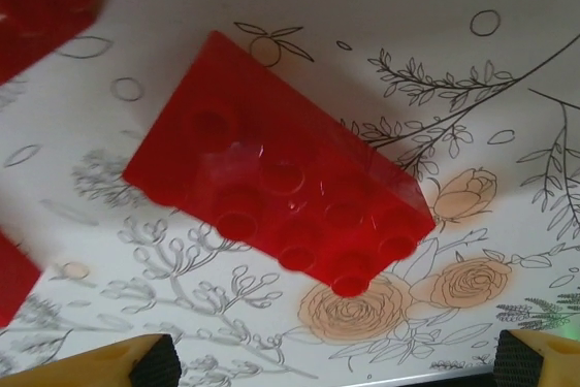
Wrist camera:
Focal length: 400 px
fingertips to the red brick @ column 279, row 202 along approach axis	0.8 centimetres
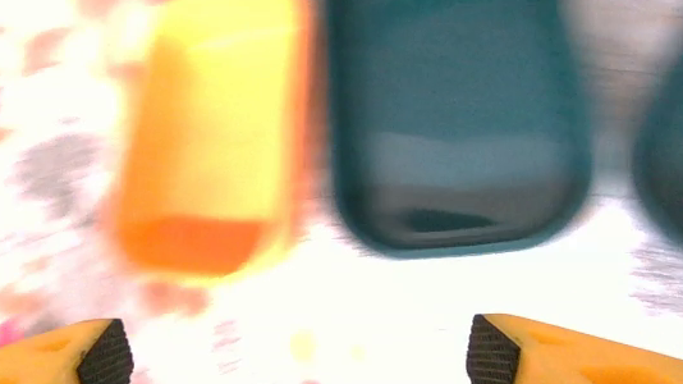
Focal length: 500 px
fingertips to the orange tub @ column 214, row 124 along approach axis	36.2 centimetres
